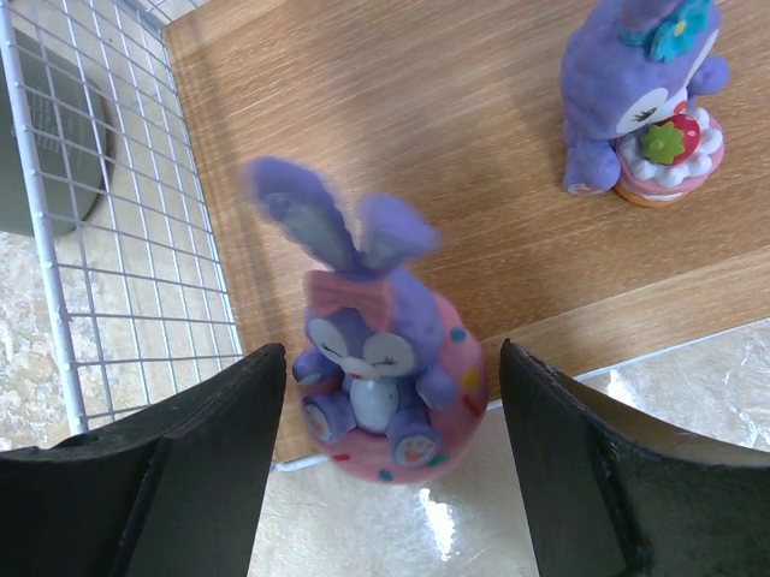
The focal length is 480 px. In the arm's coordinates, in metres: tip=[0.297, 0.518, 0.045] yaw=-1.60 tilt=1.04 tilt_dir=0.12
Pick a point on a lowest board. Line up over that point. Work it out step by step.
Lowest board: at (421, 144)
Spot straight below the gripper: (390, 352)
Gap right in the image ≈ 0.009 m
Gap up in the image ≈ 0.074 m
Image right, in the arm's axes = (cos(yaw), sin(yaw)) = (cos(-1.60), sin(-1.60)) = (-0.029, -1.000)
Image up, in the arm's axes = (-sin(yaw), cos(yaw)) = (1.000, -0.029)
Move = gap right × image right + gap up × image up = 0.009 × (-0.029, -1.000) + 0.074 × (1.000, -0.029) = (0.074, -0.011) m
Target = tip + move = (0.297, 0.518) + (0.074, -0.011) = (0.371, 0.507) m
Length of the move = √(0.074² + (-0.011)²) = 0.075 m
Already lined up (within 0.02 m)? 0.075 ≥ 0.02, so no
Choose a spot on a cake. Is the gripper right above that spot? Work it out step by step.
Cake: at (669, 172)
Spot straight below the gripper: (390, 352)
Gap right in the image ≈ 0.080 m
Gap up in the image ≈ 0.047 m
Image right, in the arm's axes = (cos(yaw), sin(yaw)) = (cos(-1.60), sin(-1.60)) = (-0.029, -1.000)
Image up, in the arm's axes = (-sin(yaw), cos(yaw)) = (1.000, -0.029)
Move = gap right × image right + gap up × image up = 0.080 × (-0.029, -1.000) + 0.047 × (1.000, -0.029) = (0.045, -0.081) m
Target = tip + move = (0.297, 0.518) + (0.045, -0.081) = (0.342, 0.437) m
Length of the move = √(0.045² + (-0.081)²) = 0.093 m
Lined up (within 0.02 m)? 0.093 ≥ 0.02, so no
